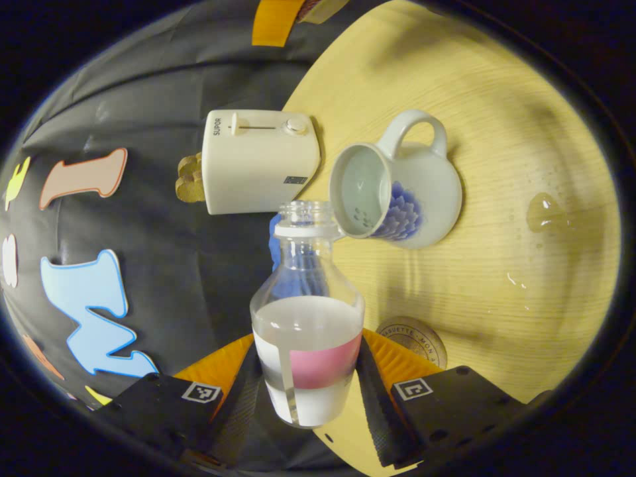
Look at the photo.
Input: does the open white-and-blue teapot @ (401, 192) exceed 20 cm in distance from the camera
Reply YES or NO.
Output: NO
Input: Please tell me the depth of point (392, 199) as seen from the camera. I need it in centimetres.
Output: 10.2 cm.
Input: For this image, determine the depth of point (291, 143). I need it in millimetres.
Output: Roughly 256 mm.
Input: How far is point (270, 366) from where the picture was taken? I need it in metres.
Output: Approximately 0.090 m.
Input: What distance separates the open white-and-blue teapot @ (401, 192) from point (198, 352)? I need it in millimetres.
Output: That's roughly 485 mm.
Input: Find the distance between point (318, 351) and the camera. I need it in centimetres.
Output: Around 8.4 cm.
